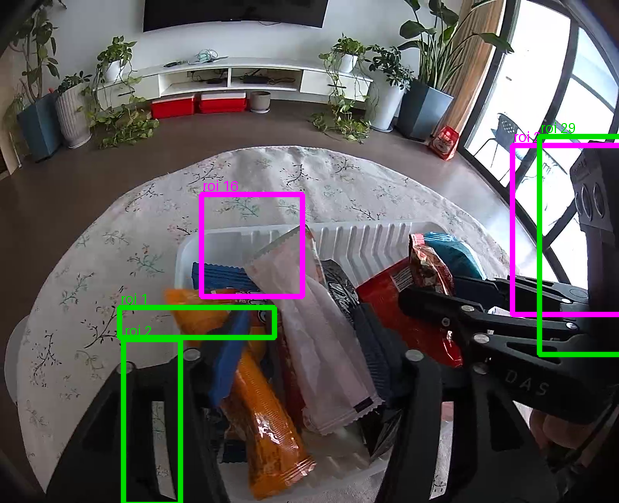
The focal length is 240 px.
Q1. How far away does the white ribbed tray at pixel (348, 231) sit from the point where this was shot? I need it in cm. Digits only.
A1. 21.7

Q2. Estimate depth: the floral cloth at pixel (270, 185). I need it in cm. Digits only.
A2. 27.8

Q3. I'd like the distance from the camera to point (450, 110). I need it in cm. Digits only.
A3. 173.7

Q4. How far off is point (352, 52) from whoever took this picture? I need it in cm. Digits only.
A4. 124.6

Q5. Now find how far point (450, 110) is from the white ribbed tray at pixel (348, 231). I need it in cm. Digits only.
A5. 250.0

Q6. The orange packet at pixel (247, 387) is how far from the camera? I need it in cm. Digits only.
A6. 9.6

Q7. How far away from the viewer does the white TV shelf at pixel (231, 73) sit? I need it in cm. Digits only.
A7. 133.6

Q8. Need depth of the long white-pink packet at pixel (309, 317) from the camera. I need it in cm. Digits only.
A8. 12.5

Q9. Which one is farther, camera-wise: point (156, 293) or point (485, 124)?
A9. point (485, 124)

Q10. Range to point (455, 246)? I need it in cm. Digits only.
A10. 16.2

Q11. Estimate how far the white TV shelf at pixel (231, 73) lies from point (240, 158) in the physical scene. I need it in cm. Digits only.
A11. 159.6

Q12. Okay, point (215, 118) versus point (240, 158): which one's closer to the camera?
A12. point (240, 158)

